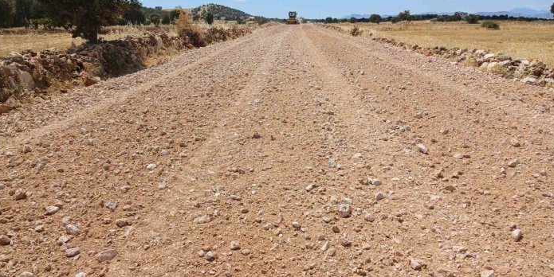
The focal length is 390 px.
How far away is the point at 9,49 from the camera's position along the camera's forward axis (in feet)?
47.8

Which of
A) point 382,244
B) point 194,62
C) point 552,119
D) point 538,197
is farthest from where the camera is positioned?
point 194,62

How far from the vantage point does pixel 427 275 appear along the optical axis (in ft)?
11.2

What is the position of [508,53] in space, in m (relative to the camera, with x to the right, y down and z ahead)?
(9.82, -3.60, 16.46)

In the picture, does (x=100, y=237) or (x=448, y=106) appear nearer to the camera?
(x=100, y=237)

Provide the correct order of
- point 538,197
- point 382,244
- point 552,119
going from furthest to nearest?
1. point 552,119
2. point 538,197
3. point 382,244

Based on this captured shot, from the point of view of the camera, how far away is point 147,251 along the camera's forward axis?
379cm

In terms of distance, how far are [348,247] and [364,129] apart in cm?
359

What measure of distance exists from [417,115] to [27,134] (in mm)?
7264

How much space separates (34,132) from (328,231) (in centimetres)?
582

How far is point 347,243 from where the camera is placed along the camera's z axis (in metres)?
3.86

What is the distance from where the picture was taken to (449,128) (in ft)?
22.7

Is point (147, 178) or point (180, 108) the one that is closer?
point (147, 178)

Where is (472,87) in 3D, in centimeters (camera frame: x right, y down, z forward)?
(515, -136, 1023)

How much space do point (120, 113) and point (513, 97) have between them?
888cm

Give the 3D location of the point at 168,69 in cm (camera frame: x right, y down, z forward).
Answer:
(-395, -251, 1410)

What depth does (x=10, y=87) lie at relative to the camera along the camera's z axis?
31.3 feet

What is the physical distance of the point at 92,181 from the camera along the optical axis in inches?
201

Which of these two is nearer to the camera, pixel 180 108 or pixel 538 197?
pixel 538 197

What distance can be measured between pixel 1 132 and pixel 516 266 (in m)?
8.18

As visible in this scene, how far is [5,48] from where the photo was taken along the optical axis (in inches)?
614

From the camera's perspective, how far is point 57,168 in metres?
5.40

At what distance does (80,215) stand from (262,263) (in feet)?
7.33
